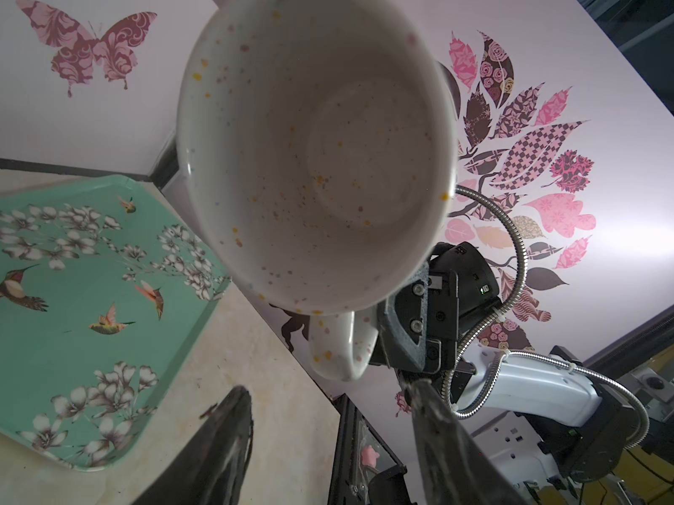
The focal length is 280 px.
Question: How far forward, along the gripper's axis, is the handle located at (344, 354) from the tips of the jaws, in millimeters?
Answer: 16 mm in the pointing direction.

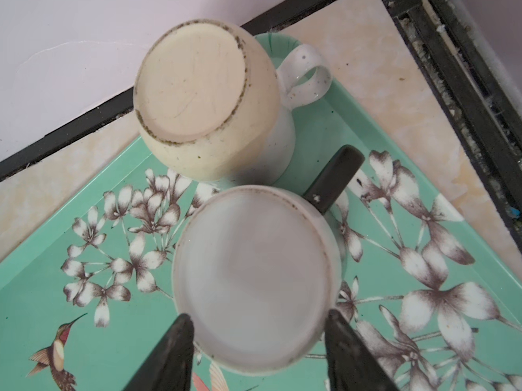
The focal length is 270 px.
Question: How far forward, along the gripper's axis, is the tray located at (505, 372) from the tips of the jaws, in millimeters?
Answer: 28 mm in the pointing direction.

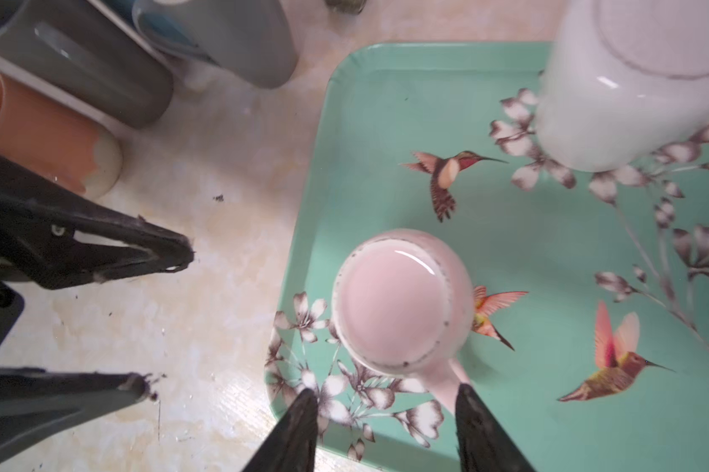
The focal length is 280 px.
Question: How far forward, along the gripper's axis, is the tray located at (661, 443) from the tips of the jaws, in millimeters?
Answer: 39 mm in the pointing direction.

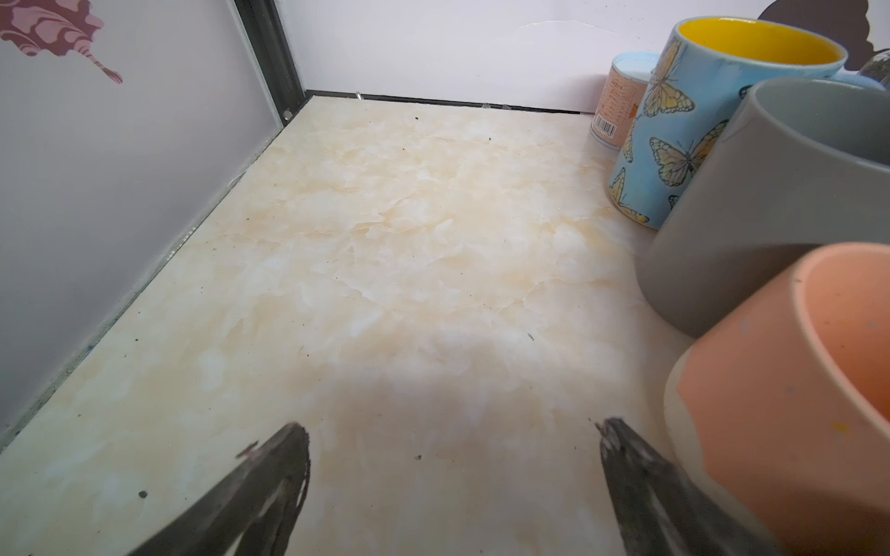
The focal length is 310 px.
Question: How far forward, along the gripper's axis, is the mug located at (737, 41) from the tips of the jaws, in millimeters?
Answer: 181 mm in the pointing direction.

